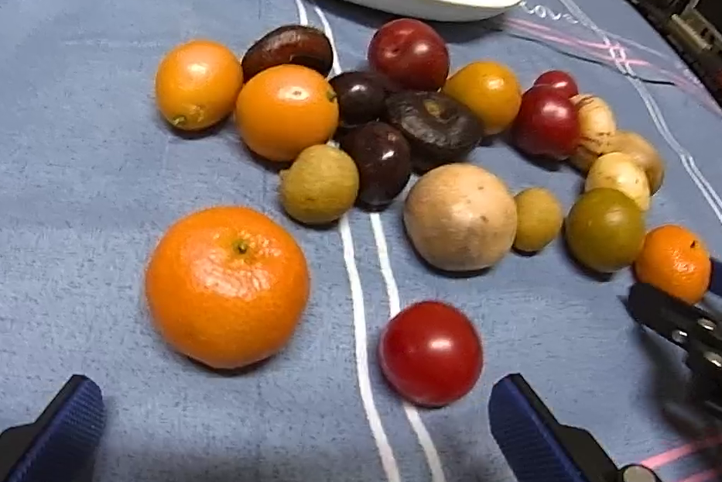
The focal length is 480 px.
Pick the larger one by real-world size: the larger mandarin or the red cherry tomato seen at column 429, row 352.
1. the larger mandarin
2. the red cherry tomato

1.

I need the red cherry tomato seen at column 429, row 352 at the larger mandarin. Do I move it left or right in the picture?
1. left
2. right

1.

